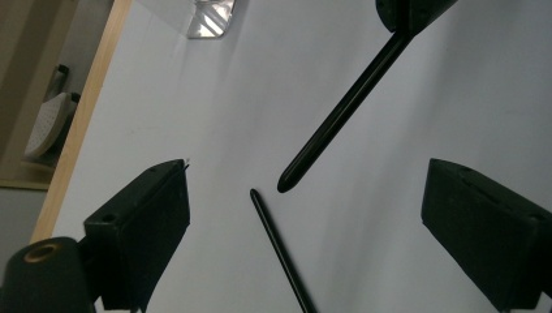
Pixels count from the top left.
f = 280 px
Measured in 3D, the distance from point (12, 95) to point (46, 29) is 11.9 inches.
The distance from the camera to point (382, 20) is 4.8 inches.
The distance of point (258, 249) from point (99, 134) is about 10.5 inches.
The z-distance from the camera to point (12, 95) is 43.2 inches.
